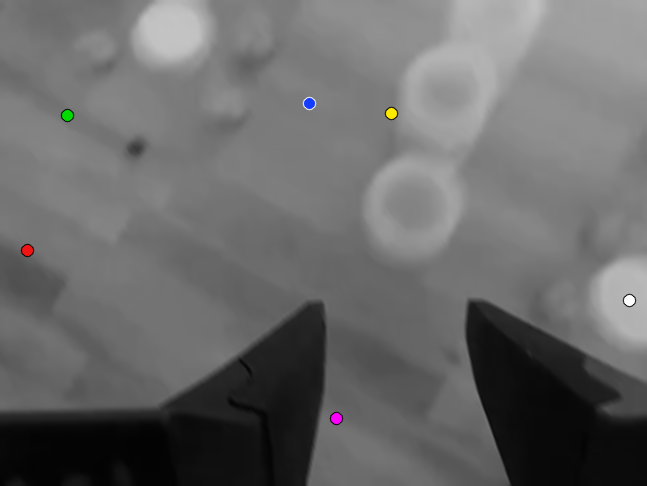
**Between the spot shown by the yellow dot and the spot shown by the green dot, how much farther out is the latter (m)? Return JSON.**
{"result_m": 0.192}

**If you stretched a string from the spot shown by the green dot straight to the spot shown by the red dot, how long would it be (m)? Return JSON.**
{"result_m": 0.121}

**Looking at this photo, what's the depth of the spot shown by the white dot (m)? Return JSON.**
{"result_m": 0.120}

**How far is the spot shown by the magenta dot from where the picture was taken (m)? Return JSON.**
{"result_m": 0.329}

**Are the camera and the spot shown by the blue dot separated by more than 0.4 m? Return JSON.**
{"result": false}

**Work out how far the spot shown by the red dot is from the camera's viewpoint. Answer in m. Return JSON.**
{"result_m": 0.385}

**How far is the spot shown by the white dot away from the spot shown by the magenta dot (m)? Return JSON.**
{"result_m": 0.252}

